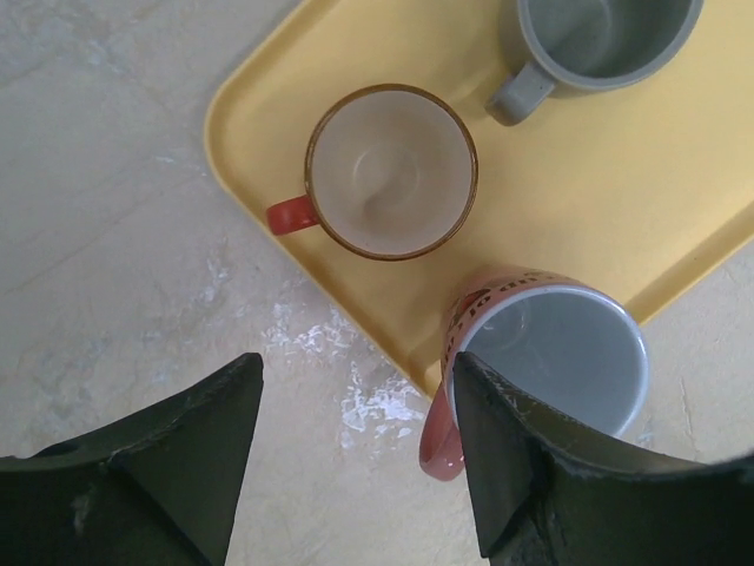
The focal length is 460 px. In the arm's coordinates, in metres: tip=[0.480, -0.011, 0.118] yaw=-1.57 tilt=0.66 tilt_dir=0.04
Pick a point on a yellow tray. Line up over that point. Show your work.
Yellow tray: at (621, 191)
Spot straight below the gripper: (369, 303)
Error right in the image ~ 0.126 m
Error up in the image ~ 0.059 m
Image right, in the arm's axes = (cos(yaw), sin(yaw)) = (cos(-1.57), sin(-1.57)) = (0.001, -1.000)
Image up, in the arm's axes = (-sin(yaw), cos(yaw)) = (1.000, 0.001)
Move = error right * image right + error up * image up = 0.126 * (0.001, -1.000) + 0.059 * (1.000, 0.001) = (0.059, -0.126) m
Target = tip + move = (0.480, -0.011) + (0.059, -0.126) = (0.539, -0.137) m
Distance to move = sqrt(0.059**2 + (-0.126)**2) = 0.139 m
Lined up already (within 0.02 m)? 0.139 >= 0.02, so no
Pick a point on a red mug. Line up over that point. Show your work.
Red mug: at (391, 153)
Spot straight below the gripper: (369, 303)
Error right in the image ~ 0.011 m
Error up in the image ~ 0.076 m
Image right, in the arm's axes = (cos(yaw), sin(yaw)) = (cos(-1.57), sin(-1.57)) = (0.001, -1.000)
Image up, in the arm's axes = (-sin(yaw), cos(yaw)) = (1.000, 0.001)
Move = error right * image right + error up * image up = 0.011 * (0.001, -1.000) + 0.076 * (1.000, 0.001) = (0.076, -0.011) m
Target = tip + move = (0.480, -0.011) + (0.076, -0.011) = (0.556, -0.022) m
Distance to move = sqrt(0.076**2 + (-0.011)**2) = 0.077 m
Lined up already (within 0.02 m)? 0.077 >= 0.02, so no
